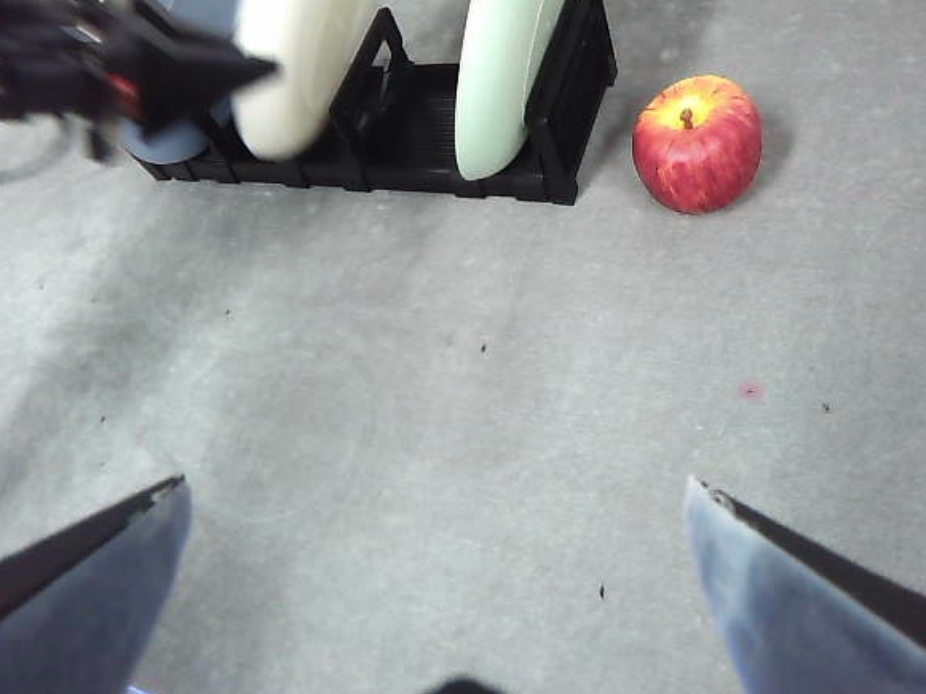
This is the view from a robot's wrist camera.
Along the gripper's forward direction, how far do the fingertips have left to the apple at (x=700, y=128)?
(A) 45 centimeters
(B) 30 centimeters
B
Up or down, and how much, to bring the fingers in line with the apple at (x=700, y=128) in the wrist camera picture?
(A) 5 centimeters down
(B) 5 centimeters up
B
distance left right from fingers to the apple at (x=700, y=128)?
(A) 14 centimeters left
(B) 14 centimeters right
B
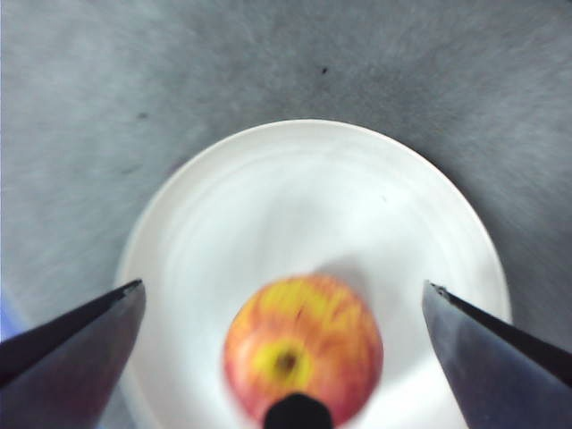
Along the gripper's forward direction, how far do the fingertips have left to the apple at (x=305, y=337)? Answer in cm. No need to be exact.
1 centimeter.
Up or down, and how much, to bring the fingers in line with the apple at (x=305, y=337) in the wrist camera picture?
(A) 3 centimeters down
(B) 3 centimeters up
A
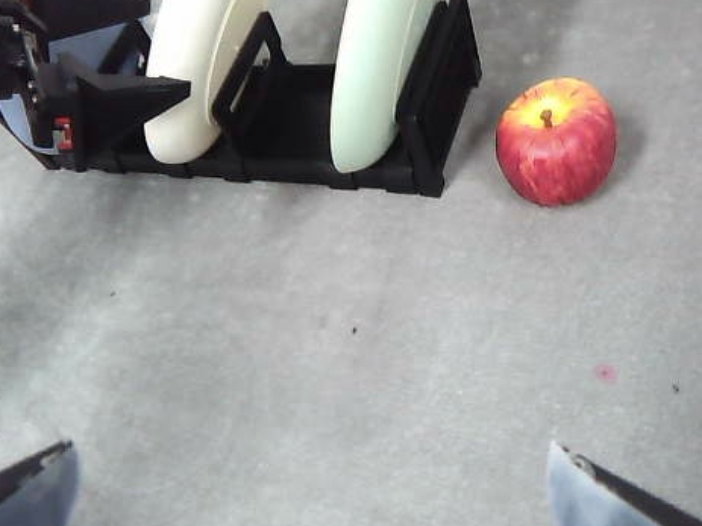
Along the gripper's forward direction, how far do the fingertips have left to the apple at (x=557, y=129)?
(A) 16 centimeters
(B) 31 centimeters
B
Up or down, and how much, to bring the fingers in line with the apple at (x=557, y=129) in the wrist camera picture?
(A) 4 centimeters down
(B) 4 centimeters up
B
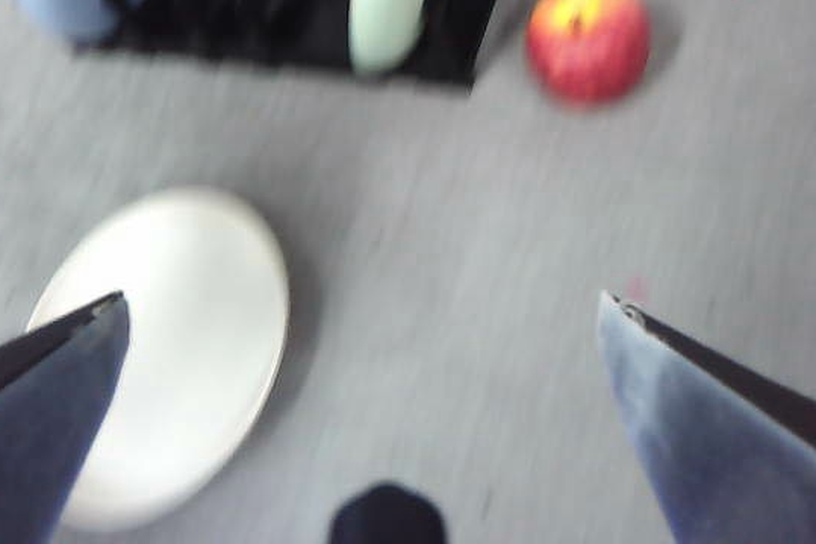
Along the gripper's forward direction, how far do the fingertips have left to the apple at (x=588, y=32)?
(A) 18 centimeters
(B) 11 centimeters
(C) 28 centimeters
C
